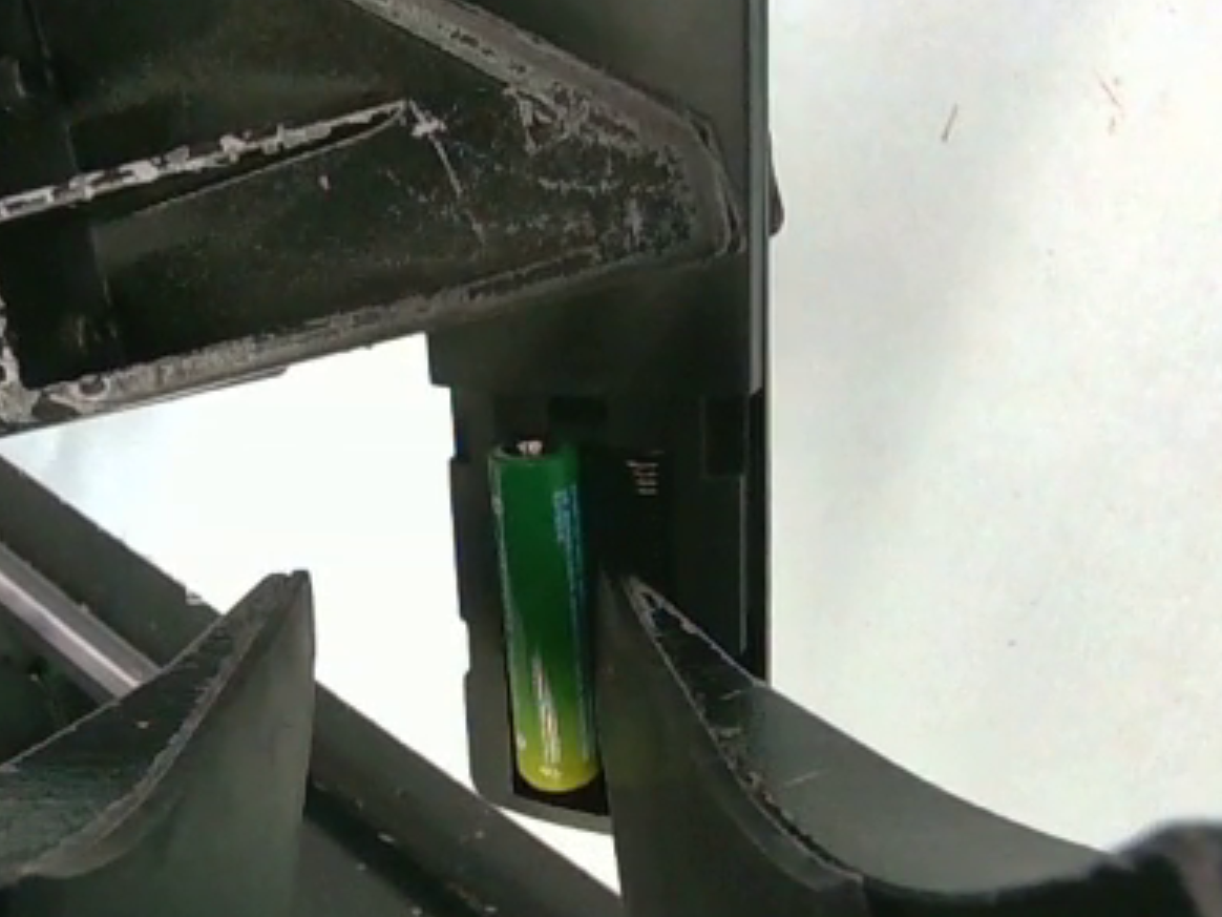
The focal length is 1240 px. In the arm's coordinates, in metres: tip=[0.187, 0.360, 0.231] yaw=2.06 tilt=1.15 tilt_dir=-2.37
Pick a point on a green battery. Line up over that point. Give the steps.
Green battery: pixel (536, 493)
Spot straight below the gripper: (462, 601)
Gap right in the image ≈ 0.015 m
Gap up in the image ≈ 0.011 m
Image right, in the arm's axes = (cos(yaw), sin(yaw)) = (cos(2.06), sin(2.06)) = (-0.470, 0.883)
Image up, in the arm's axes = (-sin(yaw), cos(yaw)) = (-0.883, -0.470)
Move = gap right × image right + gap up × image up = 0.015 × (-0.470, 0.883) + 0.011 × (-0.883, -0.470) = (-0.017, 0.008) m
New position = tip + move = (0.187, 0.360) + (-0.017, 0.008) = (0.170, 0.368) m
Length of the move = √((-0.017)² + 0.008²) = 0.019 m
Lined up already (within 0.02 m)? 0.019 < 0.02, so yes
